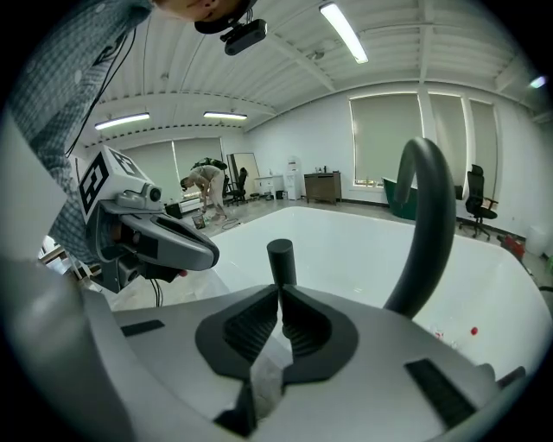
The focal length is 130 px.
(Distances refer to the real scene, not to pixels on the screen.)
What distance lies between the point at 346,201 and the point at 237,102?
3665mm

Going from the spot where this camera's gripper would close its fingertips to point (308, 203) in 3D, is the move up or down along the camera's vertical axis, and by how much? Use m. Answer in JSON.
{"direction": "up", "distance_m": 0.474}

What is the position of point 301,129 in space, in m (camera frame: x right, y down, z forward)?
(0.648, -2.433, 3.095)

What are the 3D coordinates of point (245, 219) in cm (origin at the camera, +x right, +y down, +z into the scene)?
(-66.3, 0.0, 264.0)

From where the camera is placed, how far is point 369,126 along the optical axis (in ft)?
6.916

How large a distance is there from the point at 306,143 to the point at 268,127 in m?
1.546

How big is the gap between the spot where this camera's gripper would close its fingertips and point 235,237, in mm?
581

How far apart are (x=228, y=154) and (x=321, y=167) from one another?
10.643 feet

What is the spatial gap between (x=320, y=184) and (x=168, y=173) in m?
4.595

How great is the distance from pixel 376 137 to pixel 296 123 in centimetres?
207.3

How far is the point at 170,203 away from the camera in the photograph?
3.472 meters

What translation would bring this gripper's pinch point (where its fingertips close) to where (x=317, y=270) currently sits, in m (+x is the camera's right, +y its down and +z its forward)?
(0.242, 0.250, 0.623)

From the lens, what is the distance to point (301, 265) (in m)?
0.784

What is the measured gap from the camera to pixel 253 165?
177.86 inches

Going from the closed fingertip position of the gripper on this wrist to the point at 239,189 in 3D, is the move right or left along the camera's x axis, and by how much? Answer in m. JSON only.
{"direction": "left", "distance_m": 1.181}

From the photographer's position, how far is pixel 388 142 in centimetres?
198.7

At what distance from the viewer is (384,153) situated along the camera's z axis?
2.139 metres

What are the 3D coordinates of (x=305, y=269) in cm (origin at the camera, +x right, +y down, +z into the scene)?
(16.9, 30.9, 76.6)

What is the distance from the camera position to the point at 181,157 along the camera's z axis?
3514 mm

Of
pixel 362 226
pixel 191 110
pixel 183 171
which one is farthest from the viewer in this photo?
pixel 183 171

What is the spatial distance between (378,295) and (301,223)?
2.035 ft

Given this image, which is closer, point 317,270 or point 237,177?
point 317,270

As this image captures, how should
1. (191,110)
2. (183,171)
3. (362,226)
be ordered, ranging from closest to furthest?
(362,226) → (191,110) → (183,171)

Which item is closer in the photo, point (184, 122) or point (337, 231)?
point (337, 231)

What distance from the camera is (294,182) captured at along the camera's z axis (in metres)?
3.607

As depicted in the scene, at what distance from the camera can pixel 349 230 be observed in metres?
0.631

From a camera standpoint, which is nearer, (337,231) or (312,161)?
(337,231)
